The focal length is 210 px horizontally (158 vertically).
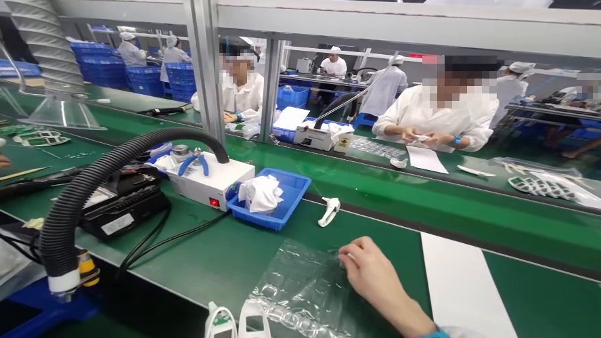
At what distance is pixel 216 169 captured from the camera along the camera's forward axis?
480mm

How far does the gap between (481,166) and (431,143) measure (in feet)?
0.996

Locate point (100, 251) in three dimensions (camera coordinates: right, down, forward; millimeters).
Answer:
(-378, 207, 349)

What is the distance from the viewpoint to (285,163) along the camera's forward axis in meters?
0.968

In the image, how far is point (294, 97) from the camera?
3137mm

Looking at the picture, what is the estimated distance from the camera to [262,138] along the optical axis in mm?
902

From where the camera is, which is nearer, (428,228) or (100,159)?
(100,159)

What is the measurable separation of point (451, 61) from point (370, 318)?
1175mm

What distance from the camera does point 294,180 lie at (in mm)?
586

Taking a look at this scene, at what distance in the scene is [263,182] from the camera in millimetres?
418

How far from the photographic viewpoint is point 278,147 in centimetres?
93.8

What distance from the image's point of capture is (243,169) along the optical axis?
1.620 feet

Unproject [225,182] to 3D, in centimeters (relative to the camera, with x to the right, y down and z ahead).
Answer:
(-16.4, 3.9, 44.0)

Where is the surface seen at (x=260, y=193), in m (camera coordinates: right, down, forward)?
(-0.080, 0.064, 0.404)

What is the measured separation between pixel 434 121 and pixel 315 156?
630mm

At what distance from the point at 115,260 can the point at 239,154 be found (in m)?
1.299

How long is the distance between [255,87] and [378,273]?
124.8cm

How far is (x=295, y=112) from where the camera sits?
108.1 centimetres

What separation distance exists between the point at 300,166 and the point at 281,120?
0.322m
